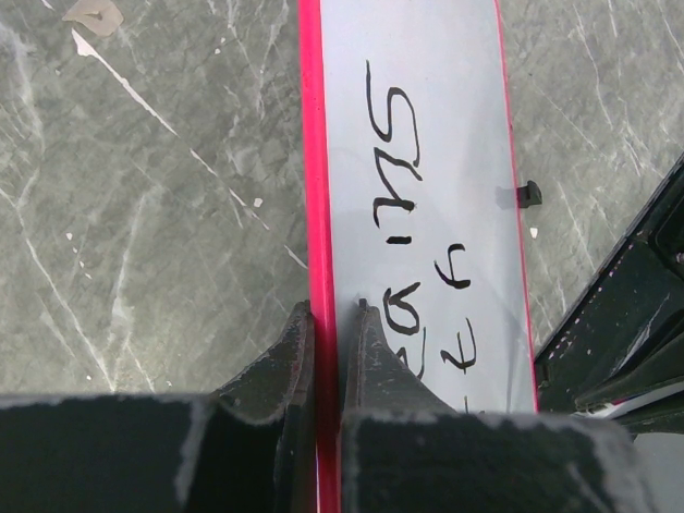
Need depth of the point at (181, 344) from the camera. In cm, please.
33.0 cm.
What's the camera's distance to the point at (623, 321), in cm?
That's 42.9 cm.
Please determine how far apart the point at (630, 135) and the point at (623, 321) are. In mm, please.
I'd say 190 mm.
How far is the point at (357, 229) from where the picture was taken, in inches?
About 5.9 in.
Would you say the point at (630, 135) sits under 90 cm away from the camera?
yes
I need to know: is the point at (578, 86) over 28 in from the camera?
no
